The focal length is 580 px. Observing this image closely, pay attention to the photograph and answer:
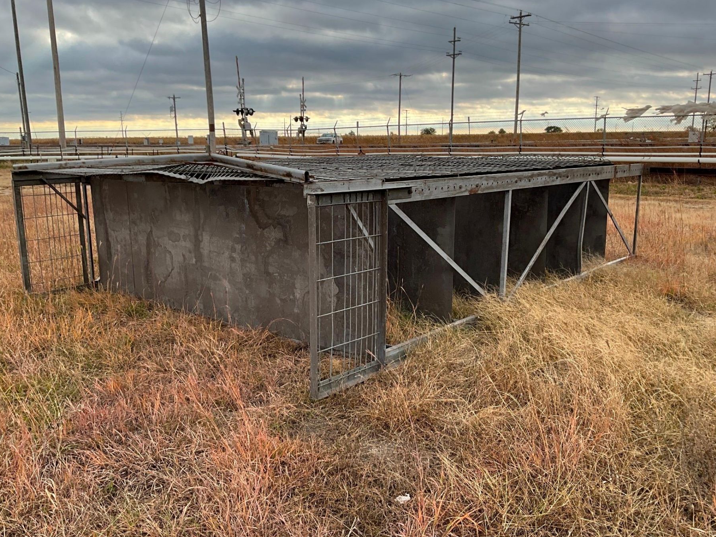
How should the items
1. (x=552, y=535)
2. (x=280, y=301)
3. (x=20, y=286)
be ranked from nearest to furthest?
(x=552, y=535) < (x=280, y=301) < (x=20, y=286)

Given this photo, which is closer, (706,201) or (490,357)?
(490,357)

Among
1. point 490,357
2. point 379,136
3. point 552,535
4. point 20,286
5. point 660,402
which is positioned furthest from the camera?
point 379,136

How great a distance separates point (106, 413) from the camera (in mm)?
4665

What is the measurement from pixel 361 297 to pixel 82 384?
9.14ft

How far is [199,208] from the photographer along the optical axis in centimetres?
717

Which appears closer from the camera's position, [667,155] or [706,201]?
[706,201]

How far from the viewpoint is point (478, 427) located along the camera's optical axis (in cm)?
442

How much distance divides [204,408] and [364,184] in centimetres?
236

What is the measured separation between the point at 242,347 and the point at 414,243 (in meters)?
2.38

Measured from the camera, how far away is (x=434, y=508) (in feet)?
11.3

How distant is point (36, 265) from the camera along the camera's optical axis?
965 centimetres

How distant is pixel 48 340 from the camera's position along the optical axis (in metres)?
6.34

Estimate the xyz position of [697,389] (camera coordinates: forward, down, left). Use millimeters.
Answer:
(4795, 1001, -2817)

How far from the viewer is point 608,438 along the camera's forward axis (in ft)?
13.7

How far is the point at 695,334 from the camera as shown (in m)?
6.30

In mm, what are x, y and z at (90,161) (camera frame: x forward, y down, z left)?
(6499, -1212, 3027)

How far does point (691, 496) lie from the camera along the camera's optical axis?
3621 mm

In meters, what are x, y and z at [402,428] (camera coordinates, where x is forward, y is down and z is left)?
(4.56, 1.27, -0.35)

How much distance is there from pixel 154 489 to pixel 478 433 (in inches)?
92.7

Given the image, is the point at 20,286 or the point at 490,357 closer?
the point at 490,357

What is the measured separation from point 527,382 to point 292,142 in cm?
4127

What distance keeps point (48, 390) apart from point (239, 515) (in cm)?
273
